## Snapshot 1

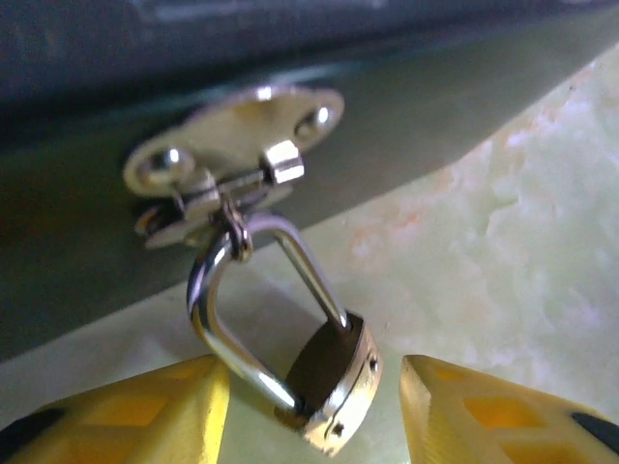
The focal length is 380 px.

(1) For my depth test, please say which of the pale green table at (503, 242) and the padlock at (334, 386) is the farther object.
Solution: The pale green table
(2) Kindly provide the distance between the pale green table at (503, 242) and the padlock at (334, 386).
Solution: 10 centimetres
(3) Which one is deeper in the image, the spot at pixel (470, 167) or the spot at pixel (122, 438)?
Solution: The spot at pixel (470, 167)
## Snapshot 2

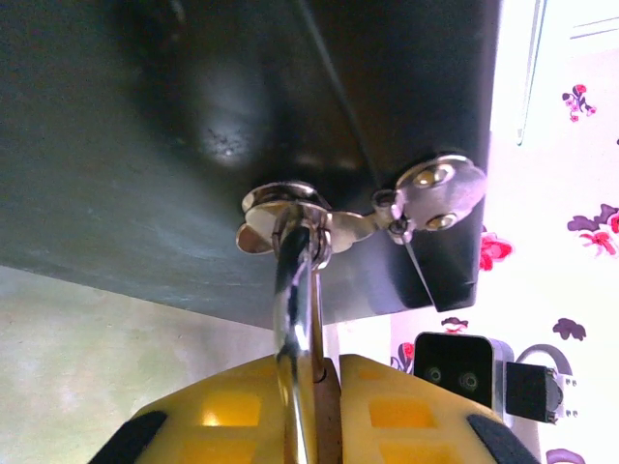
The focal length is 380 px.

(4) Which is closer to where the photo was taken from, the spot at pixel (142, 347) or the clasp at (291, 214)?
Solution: The clasp at (291, 214)
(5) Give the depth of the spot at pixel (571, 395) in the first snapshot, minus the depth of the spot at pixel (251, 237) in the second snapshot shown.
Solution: 5 centimetres
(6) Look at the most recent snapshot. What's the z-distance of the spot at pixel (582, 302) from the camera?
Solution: 58 centimetres
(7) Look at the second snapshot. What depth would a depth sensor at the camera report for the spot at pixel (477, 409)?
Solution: 6 centimetres
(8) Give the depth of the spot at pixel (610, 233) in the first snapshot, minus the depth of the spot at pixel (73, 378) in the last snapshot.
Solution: 6 centimetres
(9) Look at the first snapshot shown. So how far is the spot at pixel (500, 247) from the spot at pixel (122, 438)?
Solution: 14 centimetres
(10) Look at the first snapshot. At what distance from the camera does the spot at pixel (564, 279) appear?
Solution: 15 centimetres
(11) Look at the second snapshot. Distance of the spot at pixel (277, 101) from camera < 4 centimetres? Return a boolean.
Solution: False
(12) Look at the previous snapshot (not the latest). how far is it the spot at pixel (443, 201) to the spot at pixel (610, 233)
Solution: 9 centimetres
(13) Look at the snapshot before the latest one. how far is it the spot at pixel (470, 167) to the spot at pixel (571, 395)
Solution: 9 centimetres
